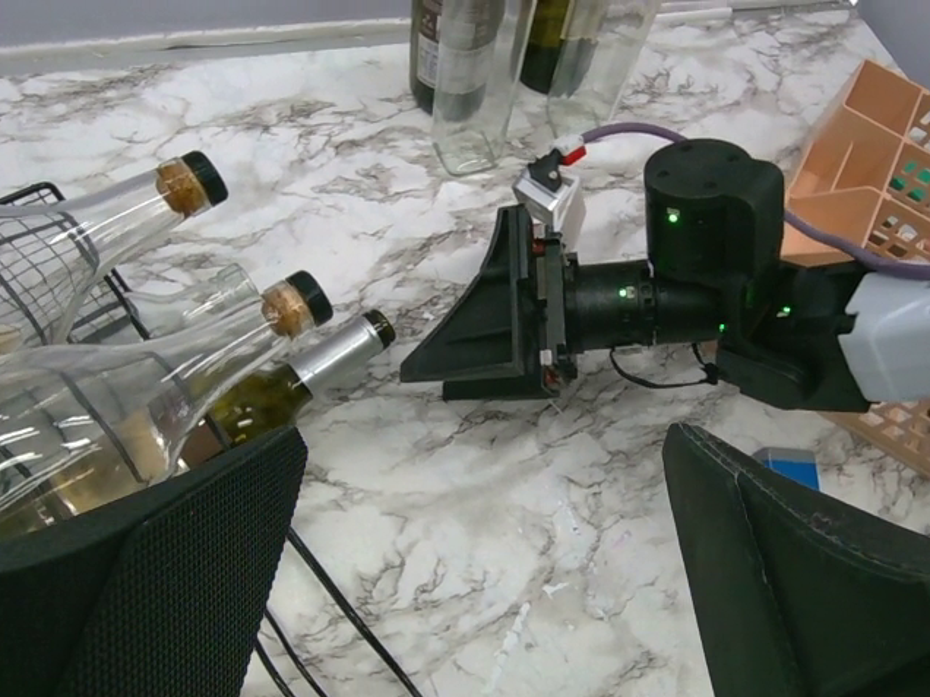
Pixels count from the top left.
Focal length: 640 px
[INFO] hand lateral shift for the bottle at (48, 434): Left 7 in.
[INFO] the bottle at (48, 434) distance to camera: 10 in.
